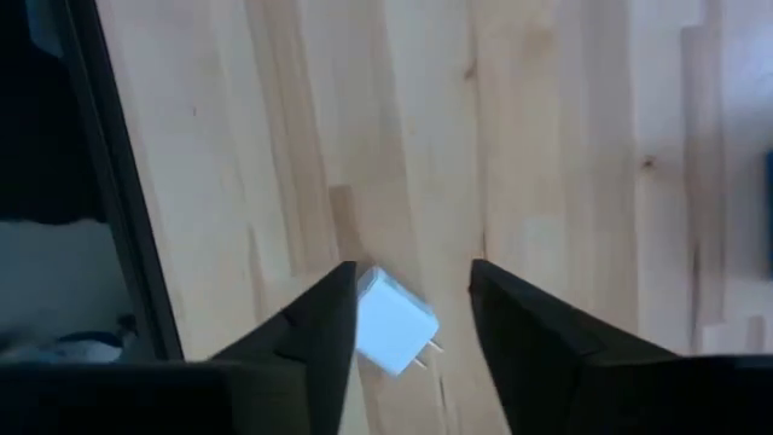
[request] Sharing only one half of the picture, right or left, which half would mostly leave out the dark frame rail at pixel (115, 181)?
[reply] Right.
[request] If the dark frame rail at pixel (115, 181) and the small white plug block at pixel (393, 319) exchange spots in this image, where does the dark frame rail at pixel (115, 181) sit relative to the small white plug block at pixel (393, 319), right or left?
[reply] Right.
